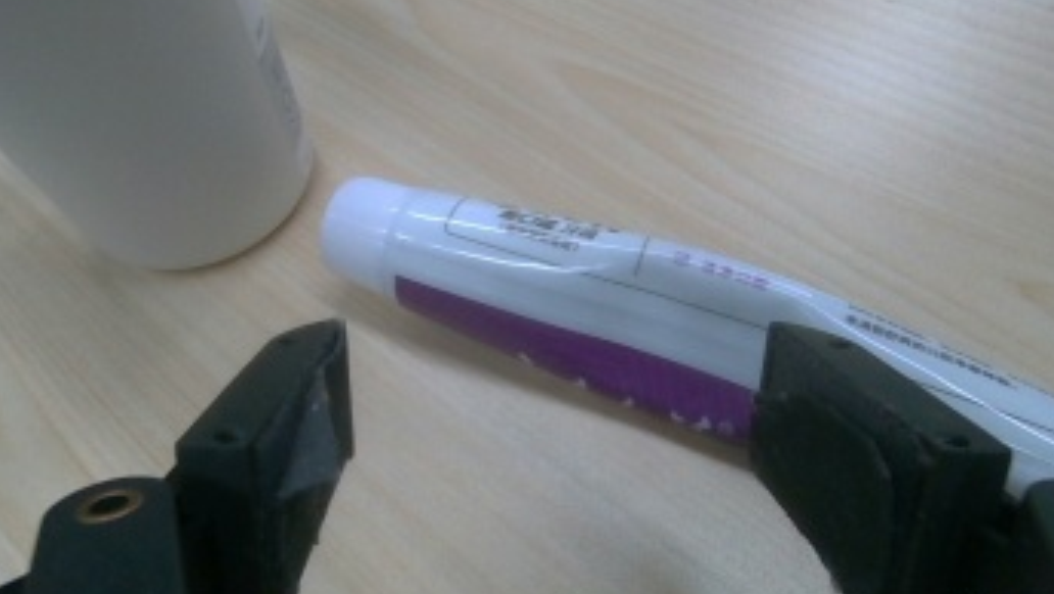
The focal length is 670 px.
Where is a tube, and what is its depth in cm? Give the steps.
Position in the image: (611, 310)
Opposite edges: (707, 429), (761, 269)
Size in the image = √((761 - 707)² + (429 - 269)²) = 169 px
Actual size ≈ 3.6 cm
Distance from the camera = focal length × actual size / size in the image = 670 × 3.6 / 169 = 14.3 cm
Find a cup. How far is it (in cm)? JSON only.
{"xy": [105, 90], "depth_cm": 13.5}
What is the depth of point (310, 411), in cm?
8.2
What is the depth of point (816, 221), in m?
0.183
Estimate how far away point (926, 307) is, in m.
0.167
